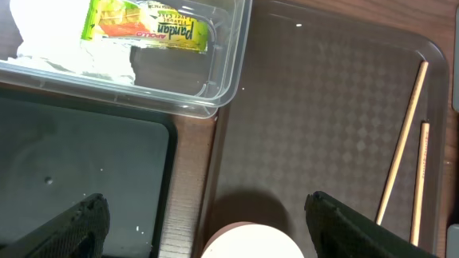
Input: does the black tray located at (45, 149) fall within 60 centimeters of gripper tips
Return a boolean.
Output: true
Input: Find the left/right offset of the dark brown serving tray located at (312, 117) relative to the tips of the gripper. Measure in centimeters.
Output: Estimate: 13.8 centimeters to the right.
Input: How far forward must the end effector still travel before its fingertips draw level with the dark brown serving tray located at (312, 117) in centimeters?
Output: 22.8 centimeters ahead.
